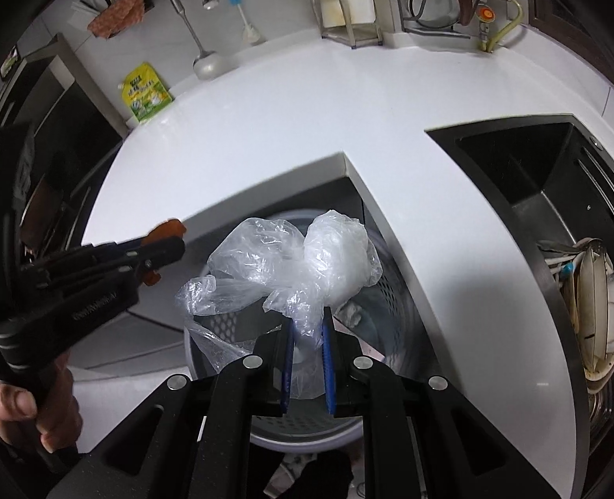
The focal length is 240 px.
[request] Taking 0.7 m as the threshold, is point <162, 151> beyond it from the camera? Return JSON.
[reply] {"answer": false}
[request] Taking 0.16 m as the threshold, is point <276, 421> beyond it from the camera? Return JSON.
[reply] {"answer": true}
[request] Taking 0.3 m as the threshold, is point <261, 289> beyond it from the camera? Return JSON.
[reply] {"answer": false}
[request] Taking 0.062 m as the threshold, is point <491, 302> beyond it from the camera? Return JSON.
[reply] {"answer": true}
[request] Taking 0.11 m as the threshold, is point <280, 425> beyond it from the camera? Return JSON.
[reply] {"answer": true}
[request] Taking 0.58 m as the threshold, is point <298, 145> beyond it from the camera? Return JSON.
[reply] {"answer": false}
